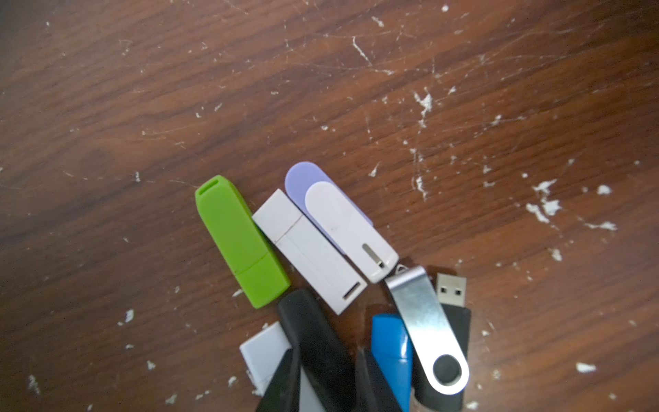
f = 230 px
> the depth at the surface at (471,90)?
10.9 centimetres.
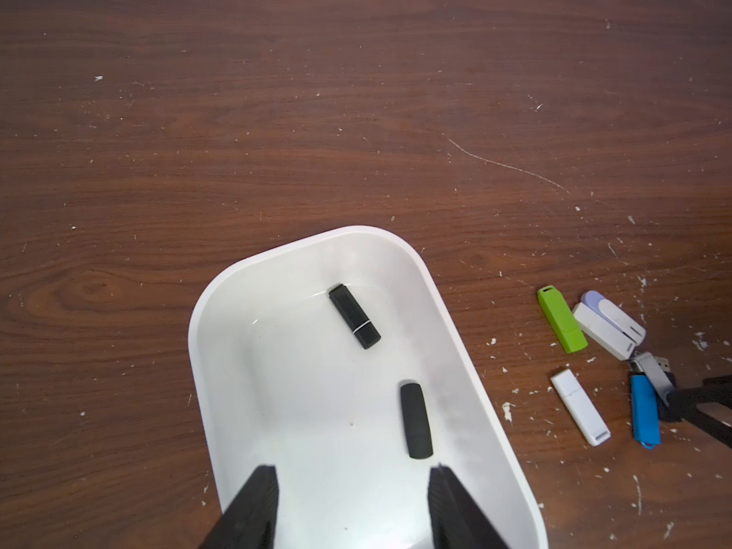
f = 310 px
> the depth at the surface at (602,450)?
25.4 centimetres.
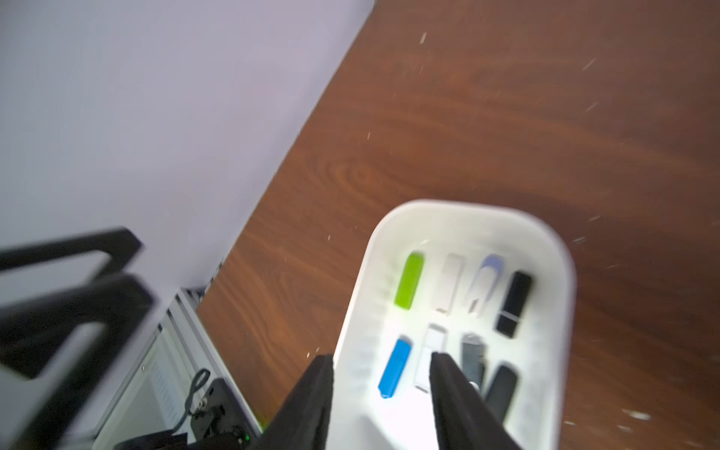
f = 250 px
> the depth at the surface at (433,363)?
9.3 centimetres.
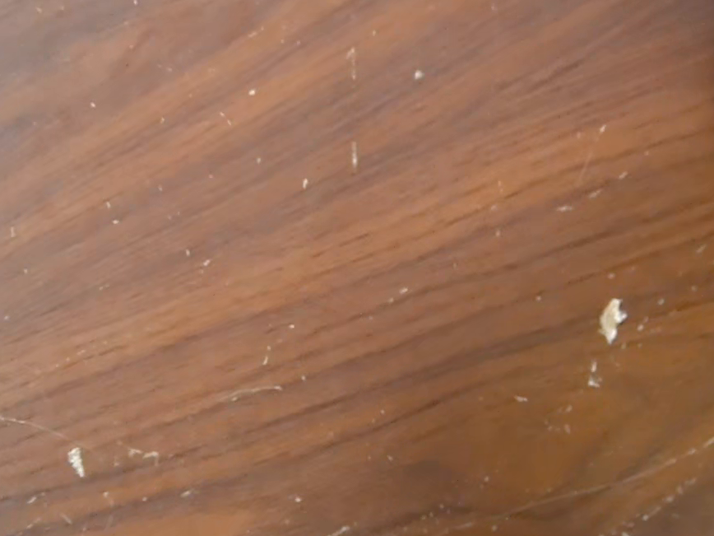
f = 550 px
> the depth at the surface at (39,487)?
17.5 centimetres.
